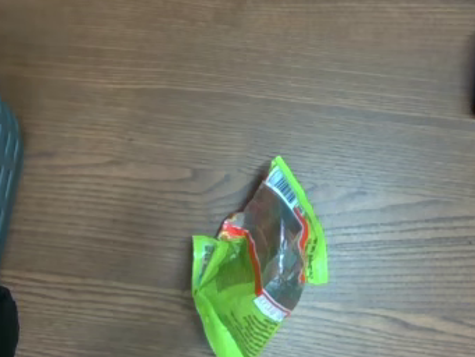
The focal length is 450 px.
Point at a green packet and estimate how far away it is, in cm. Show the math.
Pixel: (257, 262)
Edge pixels: (218, 230), (293, 307)
Span in pixels = sqrt((293 - 218)**2 + (307 - 230)**2) = 107 px
Actual span ~ 10.5 cm
Depth = focal length * actual span / span in pixels = 450 * 10.5 / 107 = 44.2 cm
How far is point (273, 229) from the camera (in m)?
0.414
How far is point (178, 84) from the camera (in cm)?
50.5
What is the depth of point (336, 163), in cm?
49.2
